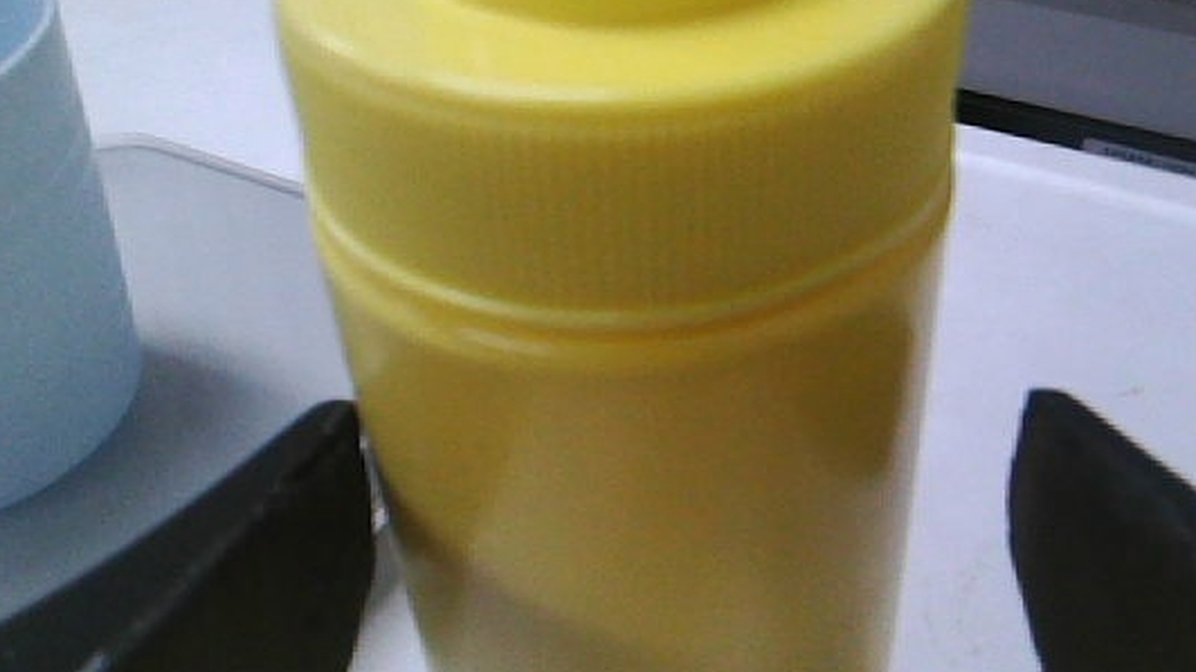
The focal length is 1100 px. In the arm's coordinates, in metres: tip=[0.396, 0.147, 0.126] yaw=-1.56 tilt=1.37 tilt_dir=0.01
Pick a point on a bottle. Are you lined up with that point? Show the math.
Bottle: pixel (630, 180)
Where the gripper would land, going straight down: (716, 480)
Gap right in the picture ≈ -0.005 m
Gap up in the picture ≈ -0.016 m, ignoring height (the point only appears above the landing spot because of the viewpoint)
Picture right, in the arm's axes = (cos(yaw), sin(yaw)) = (cos(-1.56), sin(-1.56)) = (0.011, -1.000)
Picture up, in the arm's axes = (-sin(yaw), cos(yaw)) = (1.000, 0.011)
Move = gap right × picture right + gap up × picture up = -0.005 × (0.011, -1.000) + (-0.016) × (1.000, 0.011) = (-0.016, 0.005) m
Goal = tip + move = (0.396, 0.147) + (-0.016, 0.005) = (0.380, 0.152) m
Length of the move = √((-0.016)² + 0.005²) = 0.017 m
Lined up (within 0.02 m)? 0.017 < 0.02, so yes
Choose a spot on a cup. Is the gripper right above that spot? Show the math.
Cup: pixel (32, 315)
Where the gripper would land, going straight down: (716, 480)
Gap right in the picture ≈ -0.113 m
Gap up in the picture ≈ 0.062 m
Picture right, in the arm's axes = (cos(yaw), sin(yaw)) = (cos(-1.56), sin(-1.56)) = (0.011, -1.000)
Picture up, in the arm's axes = (-sin(yaw), cos(yaw)) = (1.000, 0.011)
Move = gap right × picture right + gap up × picture up = -0.113 × (0.011, -1.000) + 0.062 × (1.000, 0.011) = (0.061, 0.114) m
Goal = tip + move = (0.396, 0.147) + (0.061, 0.114) = (0.457, 0.261) m
Length of the move = √(0.061² + 0.114²) = 0.129 m
Lined up (within 0.02 m)? 0.129 ≥ 0.02, so no
